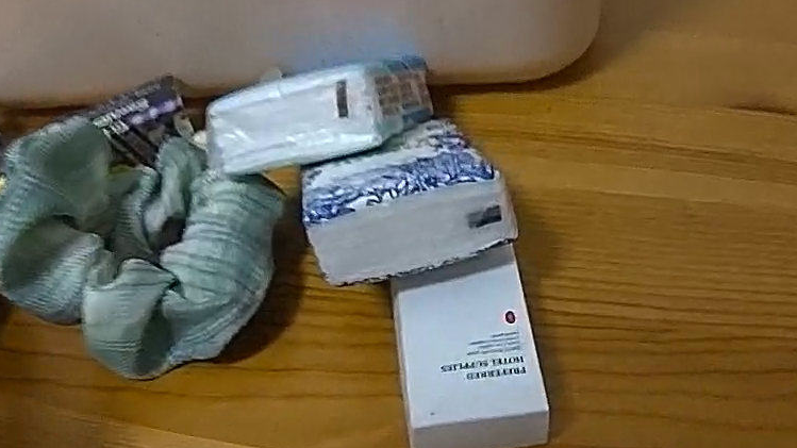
Let's figure out how wide the blue-patterned tissue pack near (413, 205) is. Don't use digits.
Answer:
Two inches.
